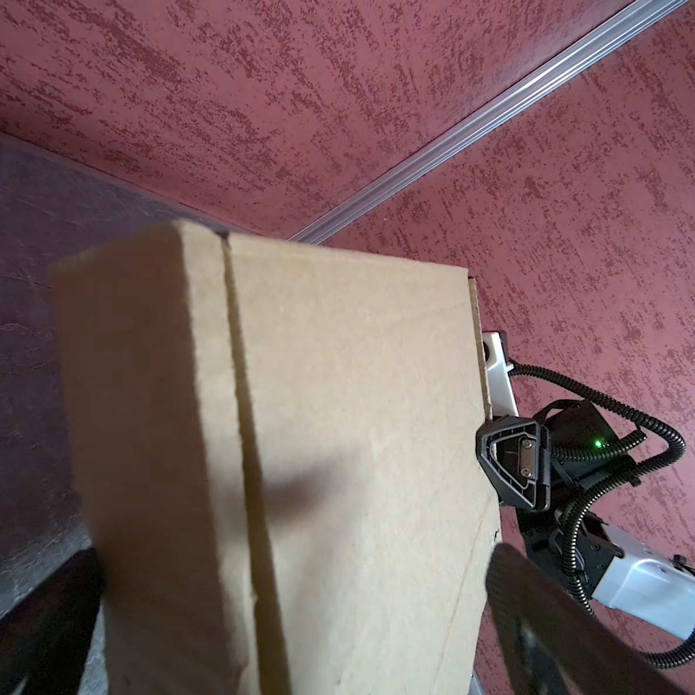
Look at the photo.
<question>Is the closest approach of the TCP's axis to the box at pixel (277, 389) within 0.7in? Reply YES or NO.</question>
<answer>NO</answer>
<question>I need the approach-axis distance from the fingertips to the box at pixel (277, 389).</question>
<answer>~1.4cm</answer>
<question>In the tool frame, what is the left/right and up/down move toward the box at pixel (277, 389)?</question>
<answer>left 0.4cm, up 3.9cm</answer>
